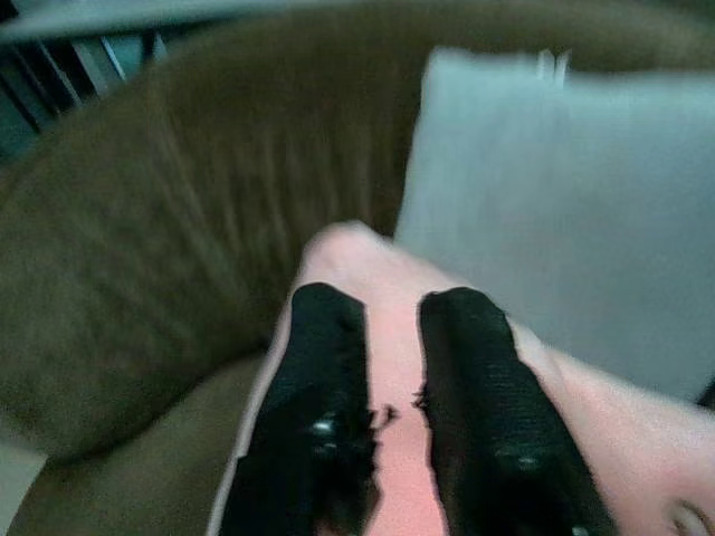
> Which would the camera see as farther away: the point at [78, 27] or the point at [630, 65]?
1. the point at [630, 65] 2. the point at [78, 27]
2.
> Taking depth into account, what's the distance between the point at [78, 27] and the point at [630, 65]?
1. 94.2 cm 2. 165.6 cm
1.
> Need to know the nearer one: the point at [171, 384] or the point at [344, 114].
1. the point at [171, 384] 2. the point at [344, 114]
2.
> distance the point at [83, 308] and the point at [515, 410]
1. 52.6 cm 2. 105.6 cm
1.
